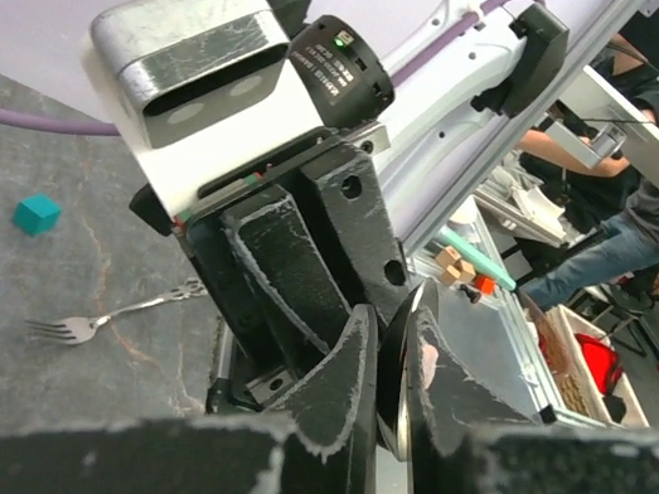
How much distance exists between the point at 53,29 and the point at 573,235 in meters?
1.52

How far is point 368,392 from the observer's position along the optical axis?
0.09 m

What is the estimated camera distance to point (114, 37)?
131 mm

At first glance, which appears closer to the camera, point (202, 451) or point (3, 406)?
point (202, 451)

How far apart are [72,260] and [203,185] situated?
0.43 m

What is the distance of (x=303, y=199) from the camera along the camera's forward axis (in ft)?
0.58

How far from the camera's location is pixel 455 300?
36.02 inches

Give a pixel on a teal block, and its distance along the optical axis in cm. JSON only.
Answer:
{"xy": [37, 212], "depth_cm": 53.6}

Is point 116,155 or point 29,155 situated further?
point 116,155

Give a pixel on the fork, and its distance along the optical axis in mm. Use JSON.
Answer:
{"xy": [103, 318], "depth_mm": 519}

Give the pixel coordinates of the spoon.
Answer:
(402,384)

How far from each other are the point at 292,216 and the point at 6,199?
0.49 m

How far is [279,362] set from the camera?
0.21m

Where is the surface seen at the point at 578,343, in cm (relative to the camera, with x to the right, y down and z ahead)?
(70.6, 27.4, 146.3)

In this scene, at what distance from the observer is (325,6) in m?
0.68

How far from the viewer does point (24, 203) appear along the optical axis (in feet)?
1.75

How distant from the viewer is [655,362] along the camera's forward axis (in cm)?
338.5

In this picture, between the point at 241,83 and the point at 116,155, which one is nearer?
the point at 241,83

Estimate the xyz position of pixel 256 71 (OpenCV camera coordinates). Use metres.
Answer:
(-0.019, -0.047, 0.148)

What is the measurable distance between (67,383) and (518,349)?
0.71m
